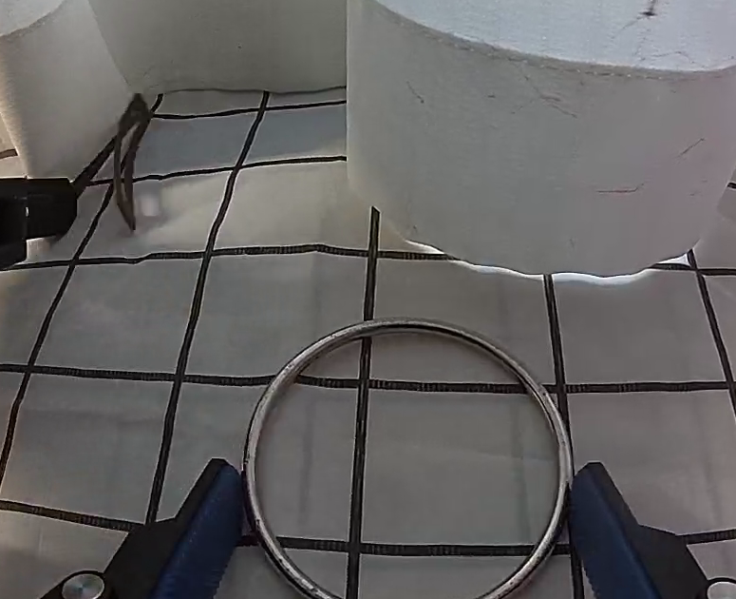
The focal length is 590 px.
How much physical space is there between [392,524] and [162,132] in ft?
0.551

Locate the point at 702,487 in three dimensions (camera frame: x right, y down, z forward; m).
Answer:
(0.079, 0.044, 0.116)

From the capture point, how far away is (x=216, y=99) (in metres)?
0.222

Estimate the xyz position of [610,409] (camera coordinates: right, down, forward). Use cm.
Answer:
(5.9, 2.6, 13.1)

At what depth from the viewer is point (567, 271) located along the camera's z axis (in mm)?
152

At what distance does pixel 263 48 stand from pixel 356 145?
0.253 feet

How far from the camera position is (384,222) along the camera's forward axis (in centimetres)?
17.1

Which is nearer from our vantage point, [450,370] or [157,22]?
[450,370]

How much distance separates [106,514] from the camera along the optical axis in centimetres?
12.1

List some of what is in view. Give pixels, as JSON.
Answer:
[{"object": "silver bangle", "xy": [405, 469]}]

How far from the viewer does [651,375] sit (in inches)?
5.33

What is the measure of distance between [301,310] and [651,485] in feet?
0.323

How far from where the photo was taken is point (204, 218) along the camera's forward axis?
0.178m

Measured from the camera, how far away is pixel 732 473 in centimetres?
11.7

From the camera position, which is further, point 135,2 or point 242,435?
point 135,2

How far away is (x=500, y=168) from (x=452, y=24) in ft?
0.120

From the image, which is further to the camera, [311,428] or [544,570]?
[311,428]

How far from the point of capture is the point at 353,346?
0.481ft
